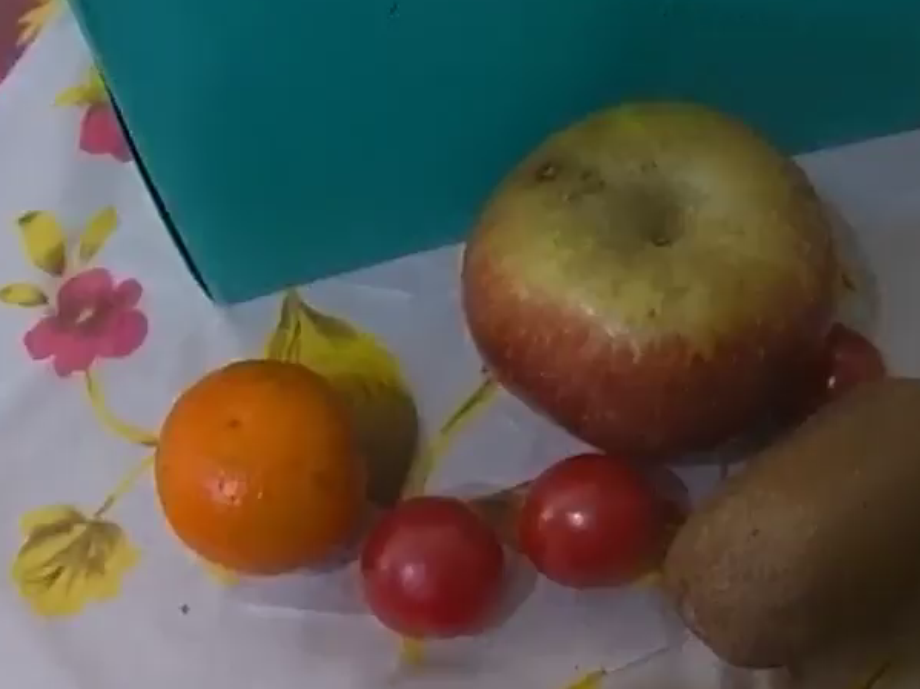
- Imagine someone sliding the large apple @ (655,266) over to the kiwi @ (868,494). Right or left, in the image?
- Right
- From this view, does the large apple appear narrower than 40 mm? Return a boolean.
- False
- Take the kiwi as the reference point: in the frame, is the large apple up or down from it?
- Up
